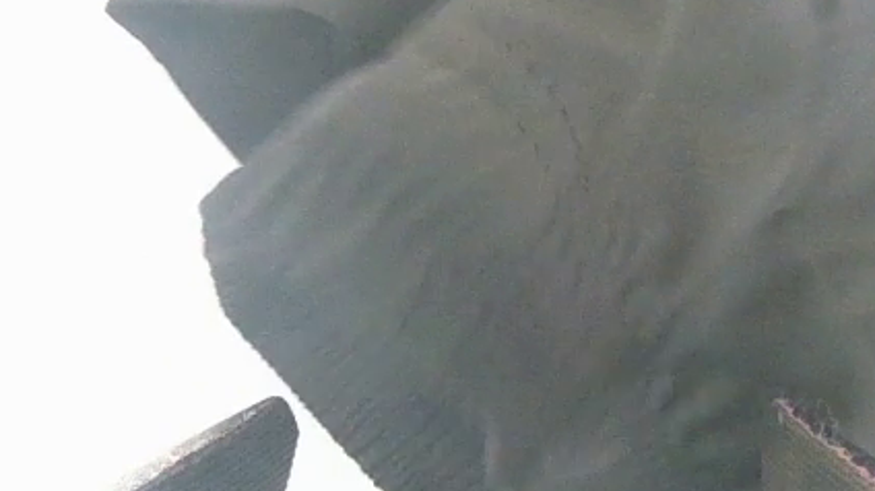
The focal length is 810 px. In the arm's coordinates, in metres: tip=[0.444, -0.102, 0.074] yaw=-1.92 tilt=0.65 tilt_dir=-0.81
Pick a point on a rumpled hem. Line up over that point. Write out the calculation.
Rumpled hem: at (679, 442)
Going straight down, the gripper lands at: (456, 319)
Error right in the image: about 0.028 m
Error up in the image: about -0.006 m
Image right, in the arm's axes = (cos(yaw), sin(yaw)) = (cos(-1.92), sin(-1.92)) = (-0.342, -0.940)
Image up, in the arm's axes = (-sin(yaw), cos(yaw)) = (0.940, -0.342)
Move = error right * image right + error up * image up = 0.028 * (-0.342, -0.940) + (-0.006) * (0.940, -0.342) = (-0.015, -0.024) m
Target = tip + move = (0.444, -0.102) + (-0.015, -0.024) = (0.429, -0.126) m
Distance to move = sqrt((-0.015)^2 + (-0.024)^2) = 0.028 m
Lined up before the move (within 0.02 m)? 0.028 >= 0.02, so no
